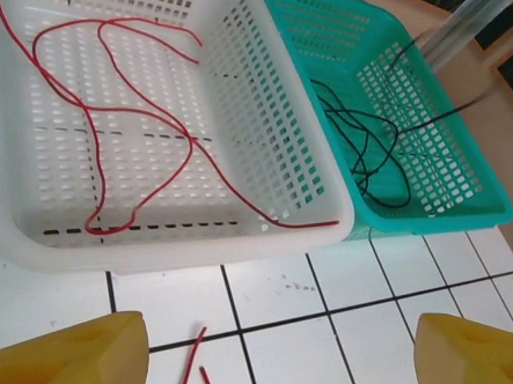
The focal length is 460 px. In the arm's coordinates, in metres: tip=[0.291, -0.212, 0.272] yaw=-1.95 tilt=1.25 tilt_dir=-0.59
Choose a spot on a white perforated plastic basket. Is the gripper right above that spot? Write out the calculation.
White perforated plastic basket: pixel (287, 178)
Where the gripper would land: below the image
Gap right in the image ≈ 0.132 m
Gap up in the image ≈ 0.237 m
Image right, in the arm's axes = (cos(yaw), sin(yaw)) = (cos(-1.95), sin(-1.95)) = (-0.370, -0.929)
Image up, in the arm's axes = (-sin(yaw), cos(yaw)) = (0.929, -0.370)
Move = gap right × image right + gap up × image up = 0.132 × (-0.370, -0.929) + 0.237 × (0.929, -0.370) = (0.171, -0.210) m
Target = tip + move = (0.291, -0.212) + (0.171, -0.210) = (0.462, -0.422) m
Length of the move = √(0.171² + (-0.210)²) = 0.271 m
Lined up (within 0.02 m)? 0.271 ≥ 0.02, so no
